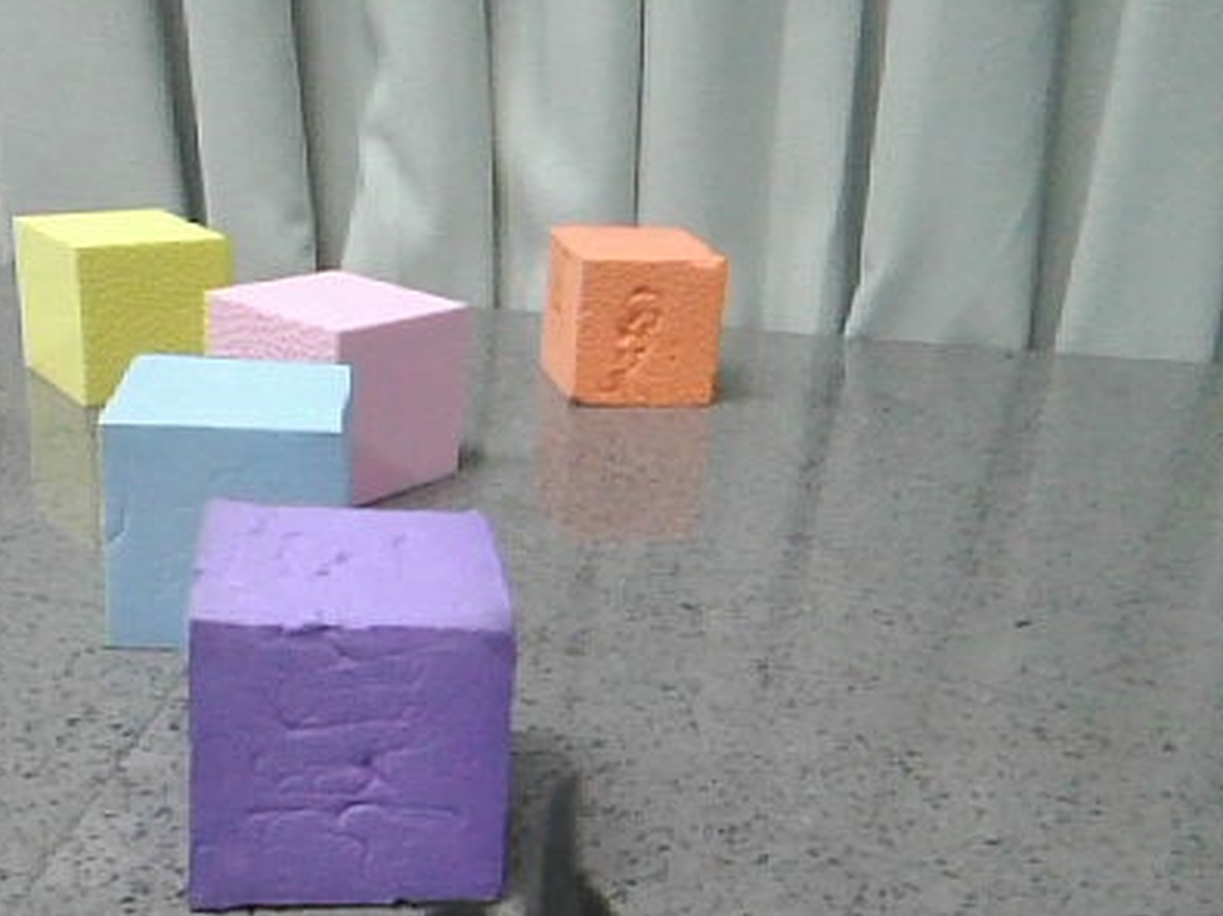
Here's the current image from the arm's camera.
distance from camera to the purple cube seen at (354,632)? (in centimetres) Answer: 26.5 centimetres
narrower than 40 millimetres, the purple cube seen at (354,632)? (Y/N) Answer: N
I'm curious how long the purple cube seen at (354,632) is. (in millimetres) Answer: 79 millimetres
